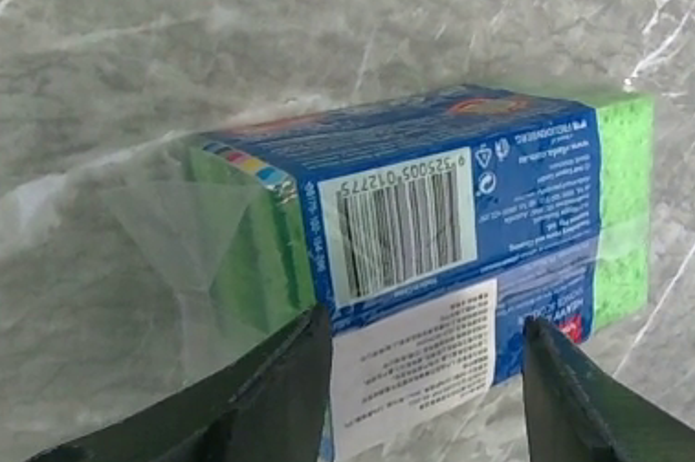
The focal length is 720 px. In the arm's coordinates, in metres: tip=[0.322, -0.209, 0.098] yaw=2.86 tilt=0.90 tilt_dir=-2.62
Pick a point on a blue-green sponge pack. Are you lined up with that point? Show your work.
Blue-green sponge pack: at (450, 213)
Spot straight below the gripper: (375, 306)
Error right in the image ≈ 0.022 m
Error up in the image ≈ 0.019 m
Image right, in the arm's axes = (cos(yaw), sin(yaw)) = (cos(2.86), sin(2.86)) = (-0.961, 0.278)
Image up, in the arm's axes = (-sin(yaw), cos(yaw)) = (-0.278, -0.961)
Move = error right × image right + error up × image up = 0.022 × (-0.961, 0.278) + 0.019 × (-0.278, -0.961) = (-0.026, -0.012) m
Goal = tip + move = (0.322, -0.209) + (-0.026, -0.012) = (0.296, -0.221) m
Length of the move = √((-0.026)² + (-0.012)²) = 0.029 m
Lined up (within 0.02 m)? 0.029 ≥ 0.02, so no
